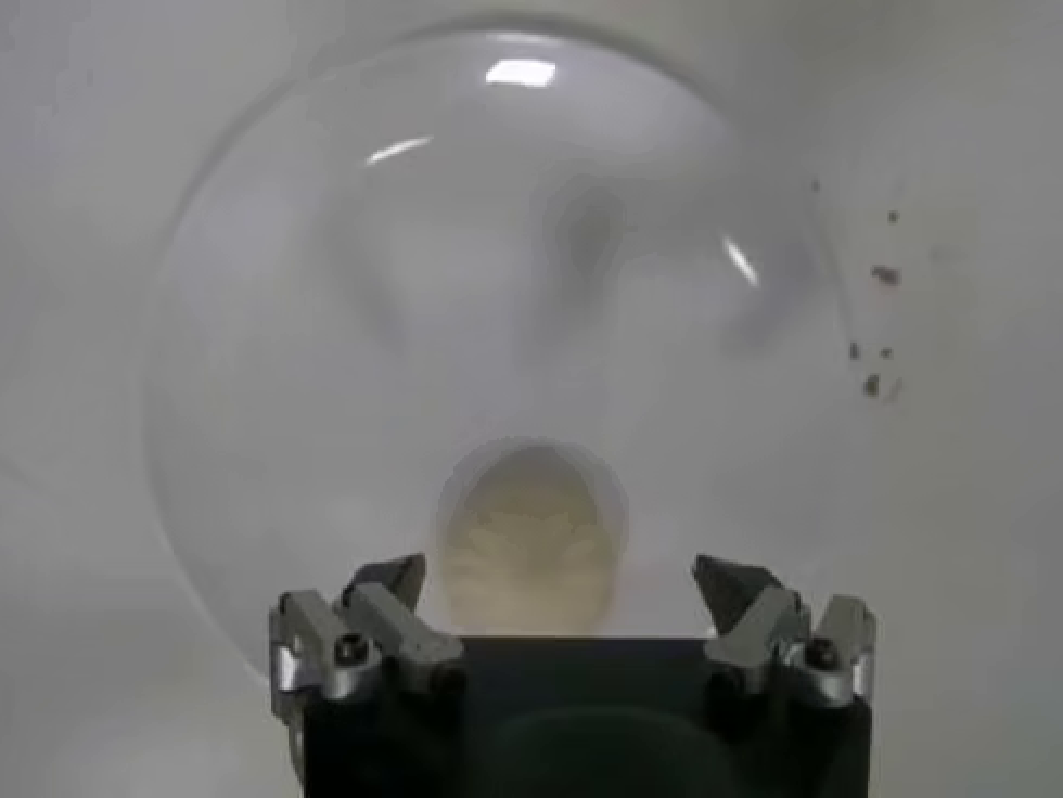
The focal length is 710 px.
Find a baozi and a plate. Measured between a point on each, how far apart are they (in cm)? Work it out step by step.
Baozi: at (526, 532), depth: about 33.3 cm
Plate: at (304, 282), depth: about 31.2 cm
Difference in the image plane: about 14.9 cm
Depth difference = 33.3 - 31.2 = 2.1 cm
Straight-line distance = sqrt(difference in the image plane^2 + depth difference^2) = sqrt(14.9^2 + 2.1^2) = 15.0 cm
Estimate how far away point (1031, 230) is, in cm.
36.0
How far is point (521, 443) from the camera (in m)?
0.332
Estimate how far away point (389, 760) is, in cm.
12.8
